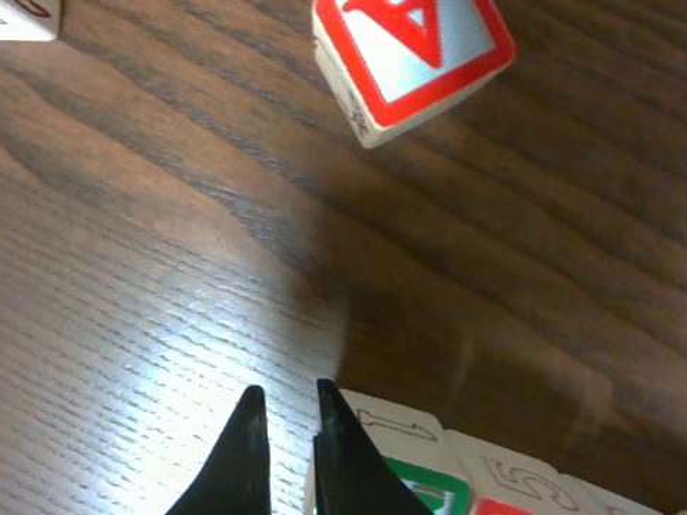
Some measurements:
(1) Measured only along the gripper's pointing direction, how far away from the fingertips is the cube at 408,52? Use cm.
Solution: about 2.4 centimeters
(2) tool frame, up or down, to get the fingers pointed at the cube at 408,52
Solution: up
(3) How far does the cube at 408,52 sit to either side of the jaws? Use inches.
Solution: right: 1.0 inches
